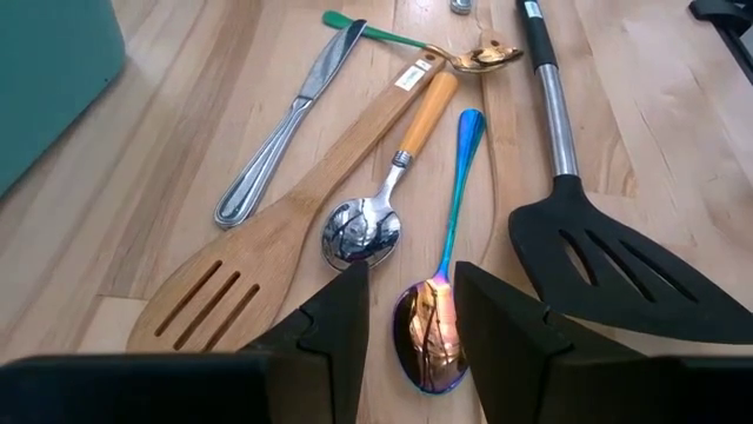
Prompt: If the orange handle at [442, 87] and the silver knife at [239, 201] traded places, would the orange handle at [442, 87] end up to the right or left of the silver knife at [239, 201]?
Response: left

Prompt: Measuring distance in pixels from the image's bottom edge, which of the spoon at [425, 331] or the orange handle at [442, 87] is closer?
Response: the spoon

Prompt: In image pixels, stepping by dx = x of the wooden slotted spatula at [215, 304] minus x of the orange handle at [442, 87] moves you which way, right or left?
Response: left

Prompt: If the photo were cut along a vertical line running between the wooden slotted spatula at [215, 304] and the spoon at [425, 331], which piece would hold the spoon at [425, 331], the left or right one?
Response: right

Prompt: Scanning the photo from right to left, which object comes up first: the silver knife at [239, 201] or the spoon at [425, 331]?
Response: the spoon

Prompt: Which has less clearance from the photo's bottom edge, the silver knife at [239, 201] or the wooden slotted spatula at [215, 304]?
Response: the wooden slotted spatula

